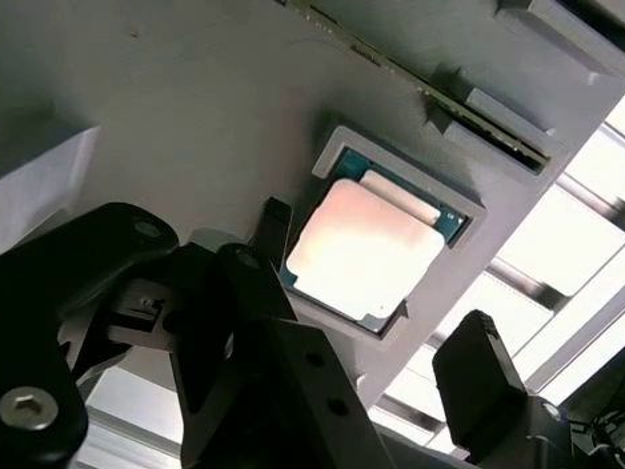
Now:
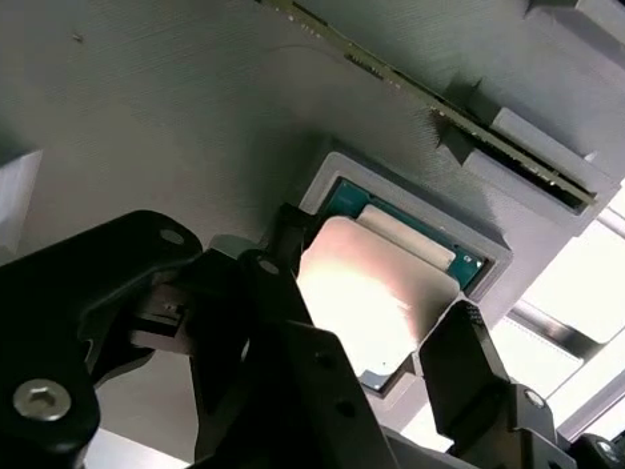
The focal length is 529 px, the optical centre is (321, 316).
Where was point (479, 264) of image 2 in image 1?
[460, 221]
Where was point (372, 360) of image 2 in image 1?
[371, 304]
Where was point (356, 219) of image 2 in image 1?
[358, 181]
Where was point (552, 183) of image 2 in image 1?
[515, 149]
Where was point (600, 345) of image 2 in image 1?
[567, 298]
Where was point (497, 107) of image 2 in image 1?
[470, 87]
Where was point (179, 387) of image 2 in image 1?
hidden
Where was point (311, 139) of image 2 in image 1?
[322, 116]
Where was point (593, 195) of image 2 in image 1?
[548, 158]
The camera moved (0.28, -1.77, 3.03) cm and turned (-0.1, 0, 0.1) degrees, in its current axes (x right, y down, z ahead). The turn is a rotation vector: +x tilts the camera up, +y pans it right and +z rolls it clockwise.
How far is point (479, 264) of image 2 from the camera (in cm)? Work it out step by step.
Same point in image 1: (460, 221)
Lens distortion: small
Without the rotation = (460, 221) rotated by (0.1, 0, -0.1) degrees = (460, 220)
Shift in y = 220 - 264 = -44 px
Pixels from centre = 220 - 316 = -96 px
Depth = (focal length × move down - pixels from centre × move ahead) / shift = (529 × (-1.77) - (-96) × 3.03) / (-44) = (-936.33 - (-290.88)) / (-44) = -645.45 / (-44) = 14.7 cm
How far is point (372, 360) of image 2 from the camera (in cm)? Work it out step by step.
Same point in image 1: (371, 304)
Lens distortion: small
Without the rotation = (371, 304) rotated by (0.1, 0, -0.1) degrees = (371, 303)
Shift in y = 303 - 360 = -57 px
Pixels from centre = 303 - 316 = -13 px
Depth = (focal length × move down - pixels from centre × move ahead) / shift = (529 × (-1.77) - (-13) × 3.03) / (-57) = (-936.33 - (-39.39)) / (-57) = -896.94 / (-57) = 15.7 cm
